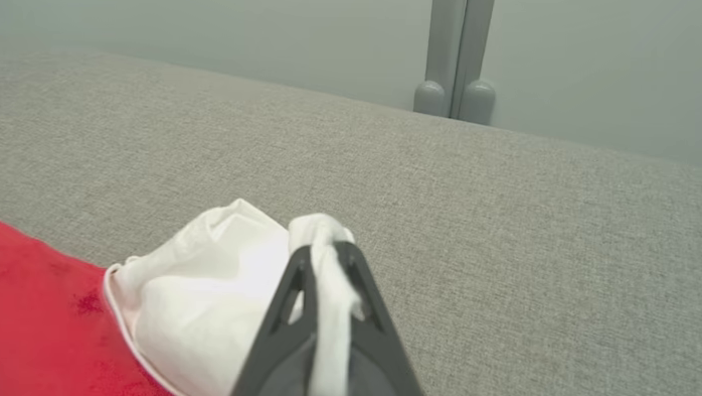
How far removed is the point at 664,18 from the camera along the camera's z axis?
52.9 centimetres

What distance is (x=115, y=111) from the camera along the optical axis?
0.352 m

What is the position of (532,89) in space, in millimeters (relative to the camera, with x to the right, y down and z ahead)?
(220, -131, 628)

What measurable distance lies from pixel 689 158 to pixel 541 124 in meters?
0.165

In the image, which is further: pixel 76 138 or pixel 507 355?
pixel 76 138

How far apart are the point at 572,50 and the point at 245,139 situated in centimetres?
42.7

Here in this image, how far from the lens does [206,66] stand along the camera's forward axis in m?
0.784

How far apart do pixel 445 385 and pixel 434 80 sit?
20.41 inches

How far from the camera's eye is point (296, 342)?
7.6 cm

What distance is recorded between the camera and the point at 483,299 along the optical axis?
226 mm

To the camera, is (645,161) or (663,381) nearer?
(663,381)

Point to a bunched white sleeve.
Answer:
[227, 301]

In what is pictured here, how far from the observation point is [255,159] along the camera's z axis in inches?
11.95

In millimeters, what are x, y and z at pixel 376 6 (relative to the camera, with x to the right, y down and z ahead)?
(31, -233, 622)

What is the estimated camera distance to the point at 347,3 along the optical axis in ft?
2.080

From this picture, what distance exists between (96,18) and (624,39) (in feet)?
2.544

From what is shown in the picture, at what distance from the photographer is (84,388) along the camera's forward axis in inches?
7.15

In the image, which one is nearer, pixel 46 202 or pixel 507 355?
pixel 507 355
